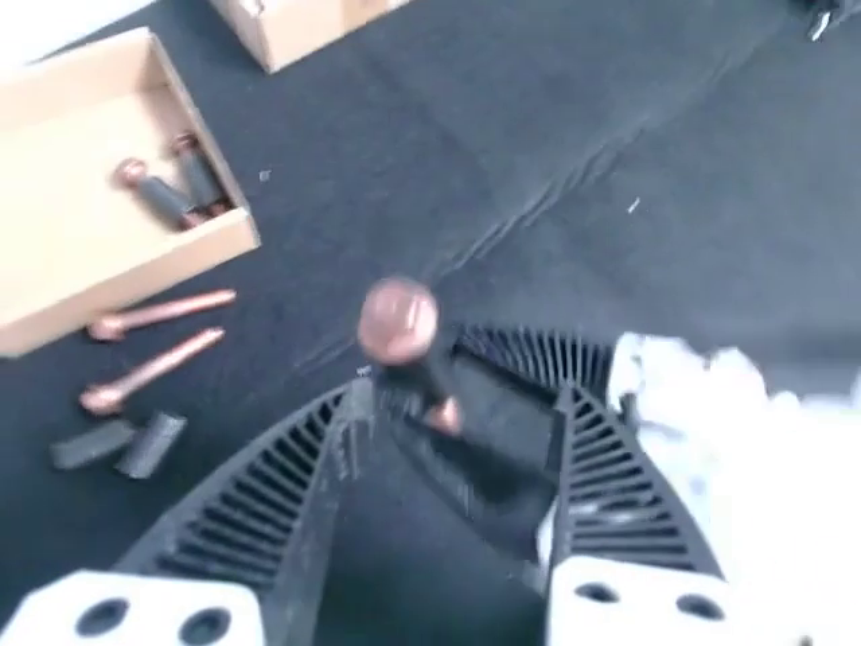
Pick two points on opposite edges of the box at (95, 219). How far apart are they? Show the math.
True size ~ 16.4 cm
Endpoints: (26, 67), (134, 302)
Size in pixels = sqrt((134 - 26)**2 + (302 - 67)**2) = 259 px
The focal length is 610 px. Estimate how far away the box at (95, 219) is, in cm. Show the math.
Depth = focal length * true size / size in pixels = 610 * 16.4 / 259 = 38.6 cm
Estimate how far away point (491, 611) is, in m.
0.311
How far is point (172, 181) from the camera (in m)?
0.393
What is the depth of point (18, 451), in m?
0.333
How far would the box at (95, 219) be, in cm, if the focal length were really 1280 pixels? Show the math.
Depth = focal length * true size / size in pixels = 1280 * 16.4 / 259 = 81.1 cm
